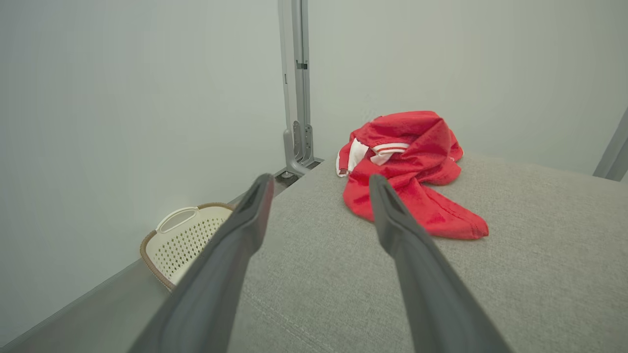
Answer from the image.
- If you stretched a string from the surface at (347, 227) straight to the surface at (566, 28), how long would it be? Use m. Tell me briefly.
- Best guess: 0.751 m.
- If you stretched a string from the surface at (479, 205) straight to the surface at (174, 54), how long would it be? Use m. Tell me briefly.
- Best guess: 0.690 m.
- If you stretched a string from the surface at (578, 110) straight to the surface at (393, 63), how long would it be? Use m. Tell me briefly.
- Best guess: 0.511 m.
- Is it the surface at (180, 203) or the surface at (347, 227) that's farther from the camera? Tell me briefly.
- Farther: the surface at (180, 203)
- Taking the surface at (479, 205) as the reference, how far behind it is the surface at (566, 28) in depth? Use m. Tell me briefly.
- Roughly 0.223 m farther from the camera.
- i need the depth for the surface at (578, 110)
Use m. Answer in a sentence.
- The camera is 0.592 m from the surface at (578, 110).
